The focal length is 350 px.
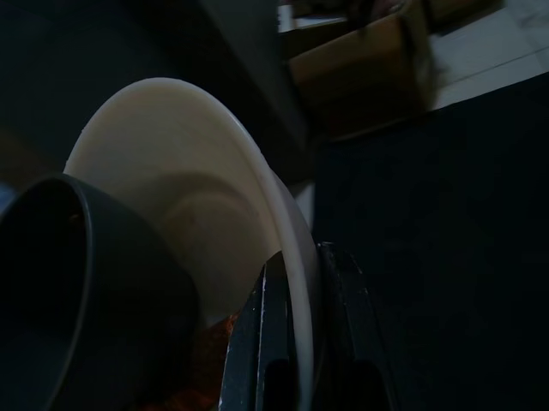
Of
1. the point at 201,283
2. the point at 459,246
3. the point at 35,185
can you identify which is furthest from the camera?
the point at 459,246

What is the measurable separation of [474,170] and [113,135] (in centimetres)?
93.1

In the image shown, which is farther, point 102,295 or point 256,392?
point 102,295

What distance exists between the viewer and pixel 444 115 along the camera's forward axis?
1.01 meters

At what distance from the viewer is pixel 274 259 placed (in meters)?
0.09

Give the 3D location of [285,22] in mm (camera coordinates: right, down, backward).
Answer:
(31, -542, -1041)

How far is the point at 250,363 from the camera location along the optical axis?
6.5 centimetres

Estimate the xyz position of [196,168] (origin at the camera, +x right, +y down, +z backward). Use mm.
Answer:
(-30, -14, -135)

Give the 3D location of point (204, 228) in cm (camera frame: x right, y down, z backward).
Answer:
(-3.0, 1.1, -14.7)

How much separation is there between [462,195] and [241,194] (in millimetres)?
872

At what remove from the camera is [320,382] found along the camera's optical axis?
2.78 inches

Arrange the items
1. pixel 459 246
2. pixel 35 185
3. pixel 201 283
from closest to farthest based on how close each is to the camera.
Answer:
pixel 35 185 → pixel 201 283 → pixel 459 246

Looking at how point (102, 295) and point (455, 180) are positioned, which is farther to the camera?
point (455, 180)

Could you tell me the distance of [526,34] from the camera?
1011 mm

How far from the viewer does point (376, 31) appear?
906 mm

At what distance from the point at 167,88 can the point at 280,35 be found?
3.397 feet

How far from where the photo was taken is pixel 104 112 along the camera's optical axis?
129mm

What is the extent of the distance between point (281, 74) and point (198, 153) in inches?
40.52

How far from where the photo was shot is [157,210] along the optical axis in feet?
0.50

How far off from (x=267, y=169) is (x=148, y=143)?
0.07 m

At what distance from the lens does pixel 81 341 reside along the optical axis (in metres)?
0.08

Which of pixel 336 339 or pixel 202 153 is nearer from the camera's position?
pixel 336 339
